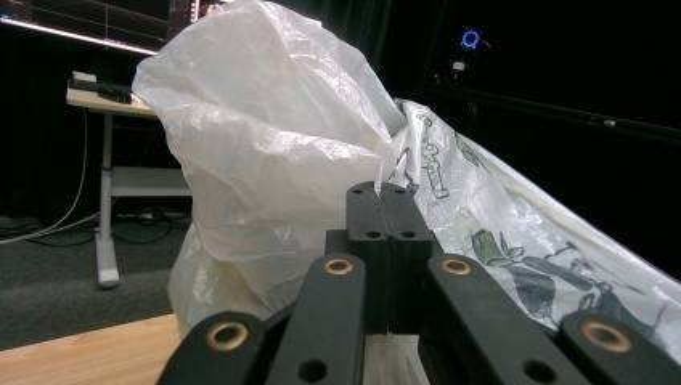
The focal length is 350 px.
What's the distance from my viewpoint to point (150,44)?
1.49 m
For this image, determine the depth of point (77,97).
1.14 m
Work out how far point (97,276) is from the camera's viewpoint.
1.43 m
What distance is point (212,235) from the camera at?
0.14 m
